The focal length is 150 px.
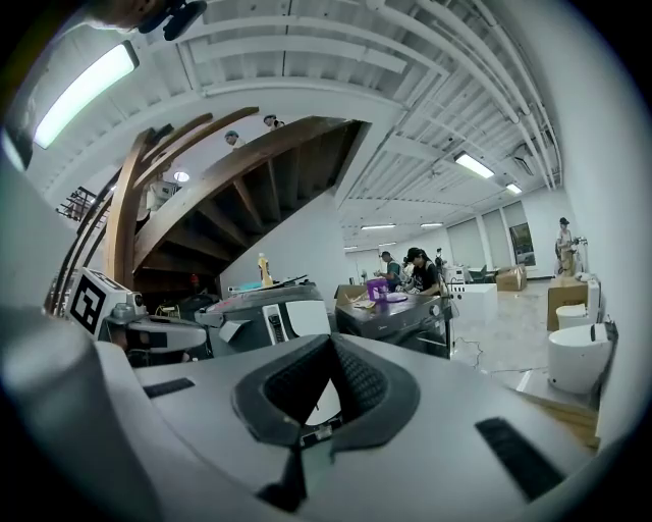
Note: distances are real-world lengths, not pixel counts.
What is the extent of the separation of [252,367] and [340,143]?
1.78 meters

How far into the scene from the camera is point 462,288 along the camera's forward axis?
2630 millimetres

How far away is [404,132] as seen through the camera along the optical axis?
4.748 ft

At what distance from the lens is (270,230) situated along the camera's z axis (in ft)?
6.55

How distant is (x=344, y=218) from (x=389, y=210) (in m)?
1.25

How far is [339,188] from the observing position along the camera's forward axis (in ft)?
7.23

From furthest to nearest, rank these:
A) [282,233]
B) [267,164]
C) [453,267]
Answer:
[453,267]
[282,233]
[267,164]

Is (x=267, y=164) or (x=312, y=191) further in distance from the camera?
(x=312, y=191)

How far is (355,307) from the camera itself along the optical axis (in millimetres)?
1090

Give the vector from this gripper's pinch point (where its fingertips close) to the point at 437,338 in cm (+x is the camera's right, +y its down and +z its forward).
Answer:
(65.8, 42.4, 66.1)

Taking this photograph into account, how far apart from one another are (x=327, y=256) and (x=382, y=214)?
2.80m

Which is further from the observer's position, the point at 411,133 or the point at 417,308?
the point at 411,133

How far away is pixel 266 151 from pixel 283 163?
0.35 meters

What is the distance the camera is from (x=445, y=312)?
87.6 cm

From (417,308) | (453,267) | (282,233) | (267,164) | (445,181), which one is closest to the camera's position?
(417,308)

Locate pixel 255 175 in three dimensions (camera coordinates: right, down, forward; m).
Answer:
(-0.579, -0.654, 1.038)

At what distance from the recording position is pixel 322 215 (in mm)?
2286

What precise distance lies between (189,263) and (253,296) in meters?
1.20

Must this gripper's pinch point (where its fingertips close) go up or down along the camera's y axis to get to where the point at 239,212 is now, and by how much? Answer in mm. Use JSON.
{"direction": "up", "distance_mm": 488}

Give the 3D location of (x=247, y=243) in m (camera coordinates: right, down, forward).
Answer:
(-1.081, -0.225, 1.861)

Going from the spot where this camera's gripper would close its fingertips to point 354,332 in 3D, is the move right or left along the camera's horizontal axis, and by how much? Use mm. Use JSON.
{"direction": "right", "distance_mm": 145}

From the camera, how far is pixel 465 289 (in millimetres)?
2562

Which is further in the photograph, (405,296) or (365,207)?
(365,207)

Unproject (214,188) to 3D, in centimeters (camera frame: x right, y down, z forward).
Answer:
(-69.1, -43.3, 74.6)

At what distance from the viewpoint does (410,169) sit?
2242 mm

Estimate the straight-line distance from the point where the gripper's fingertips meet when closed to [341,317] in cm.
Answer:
105.2

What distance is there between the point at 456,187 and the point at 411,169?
1.73 m
